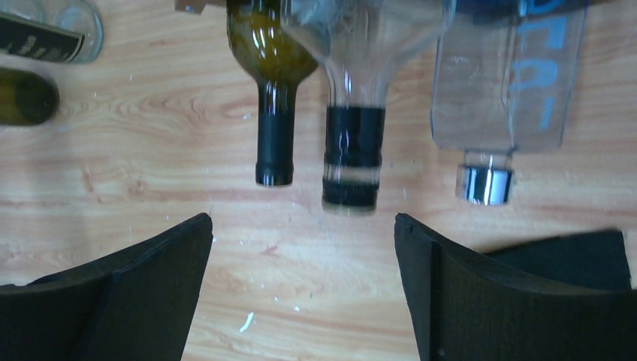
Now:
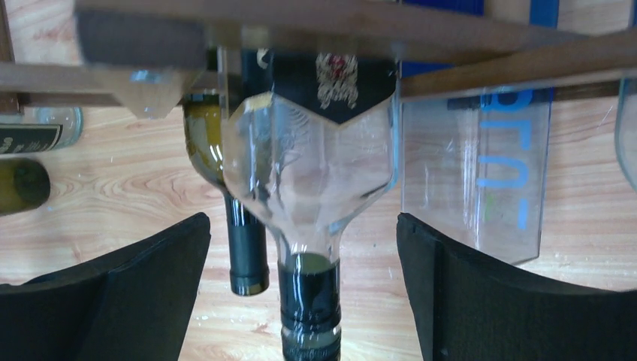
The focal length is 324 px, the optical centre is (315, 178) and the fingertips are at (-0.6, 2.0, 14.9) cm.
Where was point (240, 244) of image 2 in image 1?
[269, 132]
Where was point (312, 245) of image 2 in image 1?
[362, 84]
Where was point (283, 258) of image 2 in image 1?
[332, 97]
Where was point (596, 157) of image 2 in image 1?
[615, 79]
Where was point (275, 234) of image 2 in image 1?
[330, 71]
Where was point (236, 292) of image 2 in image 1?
[261, 182]
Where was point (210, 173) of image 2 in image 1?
[251, 61]
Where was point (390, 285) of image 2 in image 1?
[403, 206]
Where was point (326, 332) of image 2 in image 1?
[369, 170]
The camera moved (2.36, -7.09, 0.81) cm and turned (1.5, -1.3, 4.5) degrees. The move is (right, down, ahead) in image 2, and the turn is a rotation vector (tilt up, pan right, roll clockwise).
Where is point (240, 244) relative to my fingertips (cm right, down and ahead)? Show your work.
Match in image 1: (269, 132)
Lens distortion: small
With the camera's turn undone = (269, 132) rotated by (-1.5, 1.3, -4.5) degrees = (273, 144)
Parallax in y = 144 - 244 = -100 px
Pixels from centre = 144 - 178 = -34 px
Depth = (focal length × move down - pixels from centre × move ahead) / parallax = (324 × (-7.09) - (-34) × 0.81) / (-100) = (-2297.16 - (-27.54)) / (-100) = -2269.62 / (-100) = 22.7 cm
Right of the camera = (x - centre x) × depth / focal length = (240 - 315) × 22.7 / 324 = -5.3 cm
Down from the camera = (y - centre y) × depth / focal length = (244 - 178) × 22.7 / 324 = 4.6 cm
From the fingertips = (right, down, depth) - fingertips = (-5.3, 4.6, 22.7) - (-0.6, 2.0, 14.9) = (-4.7, 2.6, 7.8) cm
Is that point where the fingertips would close? no
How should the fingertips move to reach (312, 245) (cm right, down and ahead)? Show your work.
Match in image 1: (362, 84)
Lens distortion: small
With the camera's turn undone = (362, 84) rotated by (-1.5, 1.3, -4.5) degrees = (362, 89)
Parallax in y = 89 - 245 = -156 px
Pixels from centre = 89 - 178 = -89 px
Depth = (focal length × move down - pixels from centre × move ahead) / parallax = (324 × (-7.09) - (-89) × 0.81) / (-156) = (-2297.16 - (-72.09)) / (-156) = -2225.07 / (-156) = 14.3 cm
Right of the camera = (x - centre x) × depth / focal length = (312 - 315) × 14.3 / 324 = -0.1 cm
Down from the camera = (y - centre y) × depth / focal length = (245 - 178) × 14.3 / 324 = 3.0 cm
From the fingertips = (right, down, depth) - fingertips = (-0.1, 3.0, 14.3) - (-0.6, 2.0, 14.9) = (0.5, 1.0, -0.6) cm
Is that point where the fingertips would close? yes
